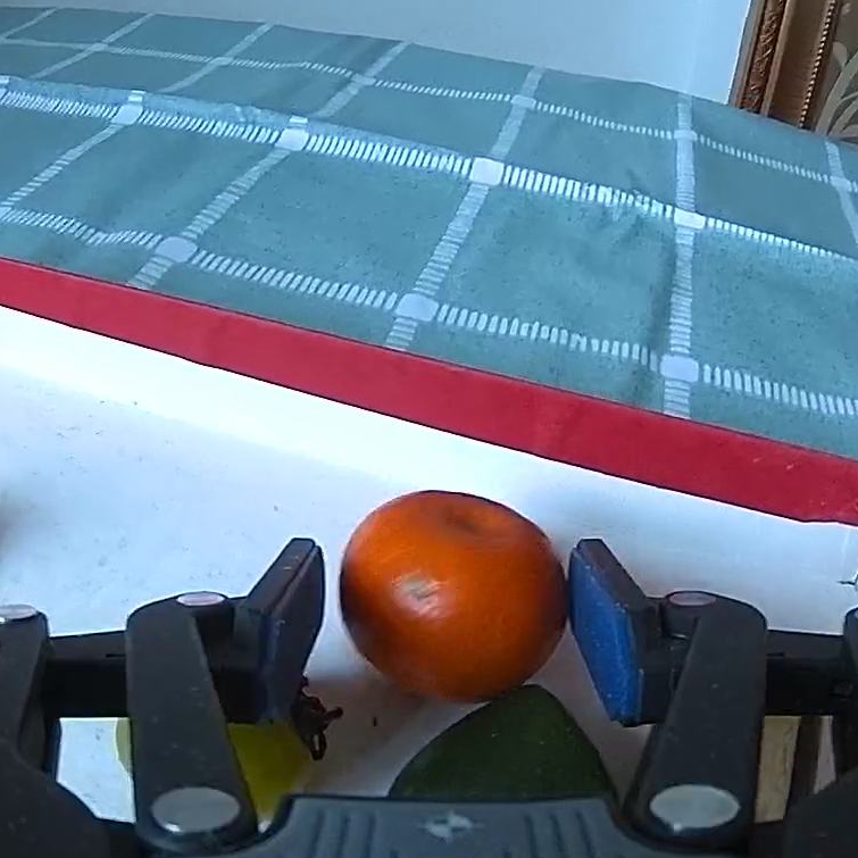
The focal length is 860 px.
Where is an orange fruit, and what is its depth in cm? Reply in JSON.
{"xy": [449, 593], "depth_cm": 14.4}
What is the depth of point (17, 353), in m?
0.22
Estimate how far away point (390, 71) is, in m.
0.47
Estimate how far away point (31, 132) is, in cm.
36.9
